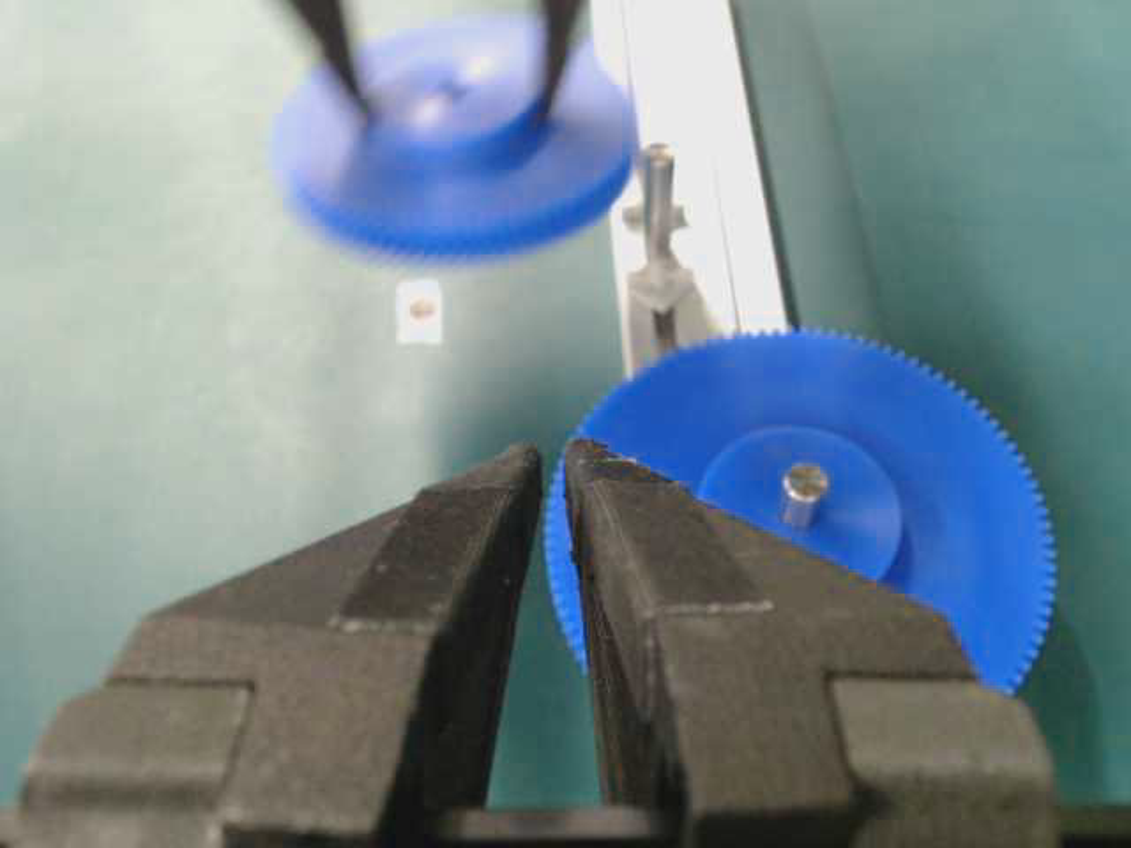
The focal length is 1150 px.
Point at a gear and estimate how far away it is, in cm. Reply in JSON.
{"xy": [932, 511], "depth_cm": 35.1}
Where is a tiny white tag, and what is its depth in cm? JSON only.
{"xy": [417, 295], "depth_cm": 47.5}
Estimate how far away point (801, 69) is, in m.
0.527
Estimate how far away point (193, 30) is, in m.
0.570
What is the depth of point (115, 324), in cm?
47.7
